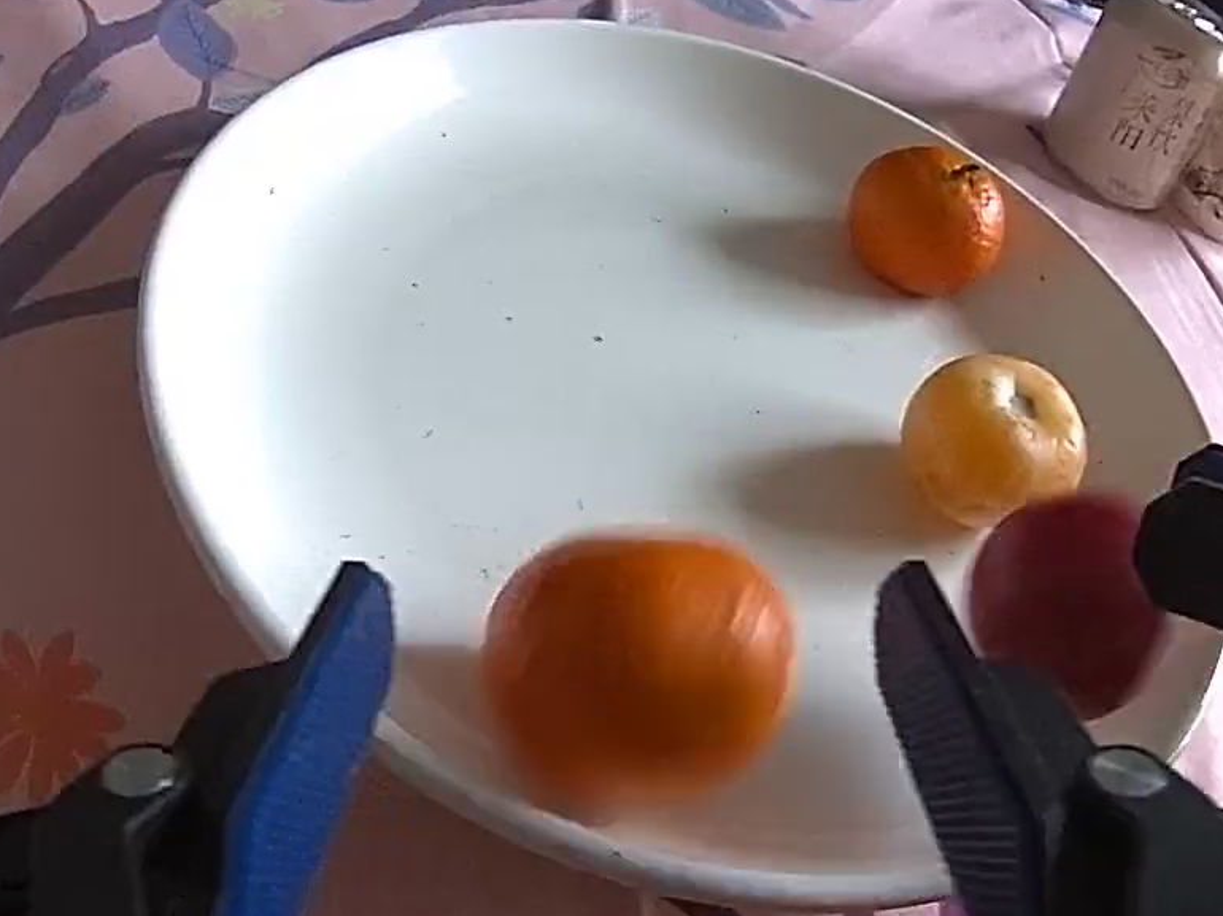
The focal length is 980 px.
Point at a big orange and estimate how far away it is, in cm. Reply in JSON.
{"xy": [637, 670], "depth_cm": 12.5}
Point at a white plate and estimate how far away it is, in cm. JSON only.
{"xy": [486, 281], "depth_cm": 23.7}
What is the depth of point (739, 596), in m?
0.13
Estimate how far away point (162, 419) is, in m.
0.14
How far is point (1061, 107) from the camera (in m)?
0.39
